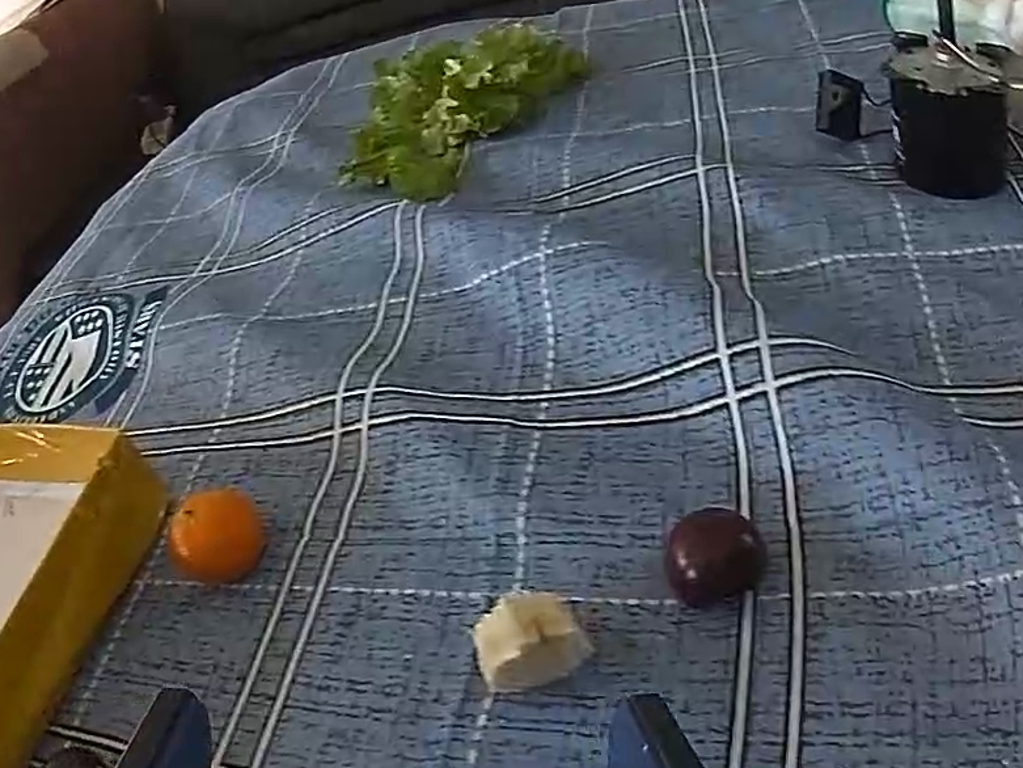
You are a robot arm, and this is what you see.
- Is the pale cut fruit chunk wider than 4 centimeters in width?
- No
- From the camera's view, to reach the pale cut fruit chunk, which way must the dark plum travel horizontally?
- Left
